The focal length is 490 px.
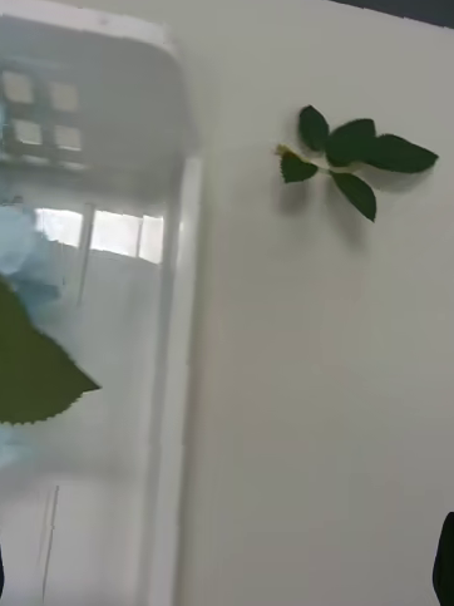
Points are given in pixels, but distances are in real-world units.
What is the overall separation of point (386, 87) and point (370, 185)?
99 mm

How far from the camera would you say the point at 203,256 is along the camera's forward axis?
13.82 inches

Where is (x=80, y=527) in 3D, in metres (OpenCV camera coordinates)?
(-0.085, 0.130, 0.287)

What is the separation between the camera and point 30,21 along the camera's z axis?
0.23m

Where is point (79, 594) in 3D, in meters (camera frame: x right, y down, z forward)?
(-0.083, 0.164, 0.280)

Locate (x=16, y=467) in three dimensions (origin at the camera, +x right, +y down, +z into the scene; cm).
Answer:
(-12.3, 9.6, 28.8)

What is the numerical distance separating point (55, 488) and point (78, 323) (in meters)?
0.10

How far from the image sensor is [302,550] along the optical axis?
0.32m

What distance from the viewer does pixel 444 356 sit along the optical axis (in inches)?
14.71

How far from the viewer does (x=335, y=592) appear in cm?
31.9

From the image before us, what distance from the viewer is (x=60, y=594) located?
0.28m

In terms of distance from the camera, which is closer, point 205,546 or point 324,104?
point 205,546

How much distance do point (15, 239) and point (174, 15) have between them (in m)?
0.27

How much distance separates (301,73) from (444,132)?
135mm

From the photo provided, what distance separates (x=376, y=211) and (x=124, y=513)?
0.925ft

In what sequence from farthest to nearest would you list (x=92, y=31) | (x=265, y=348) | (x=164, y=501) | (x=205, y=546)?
(x=265, y=348), (x=205, y=546), (x=164, y=501), (x=92, y=31)

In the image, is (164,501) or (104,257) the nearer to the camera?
(164,501)

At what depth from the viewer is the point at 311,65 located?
16.10 inches

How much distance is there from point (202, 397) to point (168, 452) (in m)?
0.06

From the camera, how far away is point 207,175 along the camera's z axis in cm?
36.5

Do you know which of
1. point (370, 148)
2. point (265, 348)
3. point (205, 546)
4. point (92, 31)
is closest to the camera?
point (92, 31)

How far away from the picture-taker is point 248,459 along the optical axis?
32.7cm

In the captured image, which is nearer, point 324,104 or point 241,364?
point 241,364
